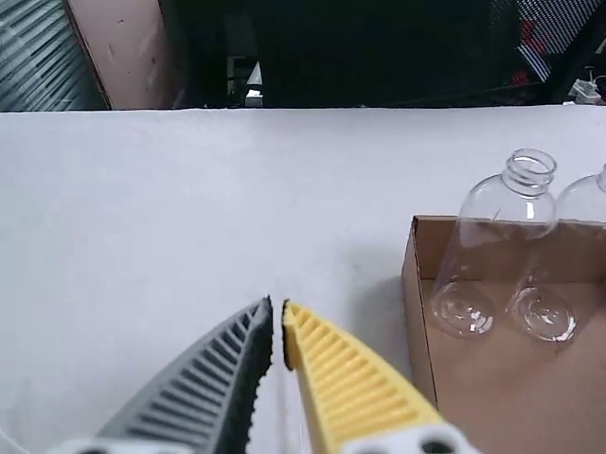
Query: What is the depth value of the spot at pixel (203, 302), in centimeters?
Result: Around 27.0cm.
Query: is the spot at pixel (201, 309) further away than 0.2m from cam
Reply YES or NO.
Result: YES.
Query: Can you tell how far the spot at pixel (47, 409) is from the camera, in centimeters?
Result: Around 22.2cm.
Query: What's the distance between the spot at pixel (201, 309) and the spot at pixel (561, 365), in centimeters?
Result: Around 20.8cm.
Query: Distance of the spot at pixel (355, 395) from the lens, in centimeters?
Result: Around 9.3cm.
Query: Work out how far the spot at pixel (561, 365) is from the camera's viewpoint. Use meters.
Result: Around 0.234m.
